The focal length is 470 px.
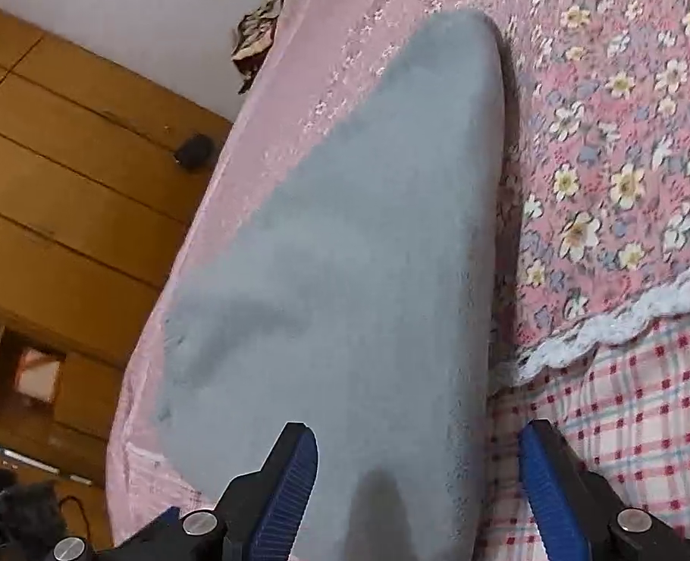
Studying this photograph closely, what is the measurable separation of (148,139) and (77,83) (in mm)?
655

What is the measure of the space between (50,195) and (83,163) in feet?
0.876

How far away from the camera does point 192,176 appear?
2.624 m

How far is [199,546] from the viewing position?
7.2 cm

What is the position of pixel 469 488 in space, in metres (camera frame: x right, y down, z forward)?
(0.033, 0.057, 0.115)

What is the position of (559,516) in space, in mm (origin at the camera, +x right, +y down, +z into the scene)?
(42, 47, 77)

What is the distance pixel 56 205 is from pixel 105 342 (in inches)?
31.11

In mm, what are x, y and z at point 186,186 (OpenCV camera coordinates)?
(-932, -549, 2586)

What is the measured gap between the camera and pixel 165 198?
250.0 centimetres

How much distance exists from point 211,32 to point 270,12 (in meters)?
0.744

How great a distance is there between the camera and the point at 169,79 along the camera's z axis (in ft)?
9.330

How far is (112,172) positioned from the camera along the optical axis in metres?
2.369

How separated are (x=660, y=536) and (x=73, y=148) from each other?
9.393ft

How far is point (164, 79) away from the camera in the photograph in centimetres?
283.0

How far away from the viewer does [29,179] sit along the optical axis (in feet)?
6.851

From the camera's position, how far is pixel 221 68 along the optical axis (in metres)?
2.748

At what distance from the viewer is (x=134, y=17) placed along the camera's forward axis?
2446mm
